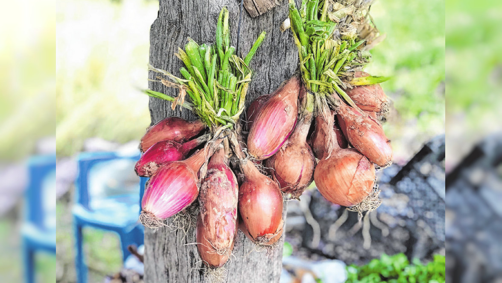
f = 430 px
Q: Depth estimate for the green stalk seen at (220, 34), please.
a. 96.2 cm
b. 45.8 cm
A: b
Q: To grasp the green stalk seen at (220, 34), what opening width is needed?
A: 0.6 cm.
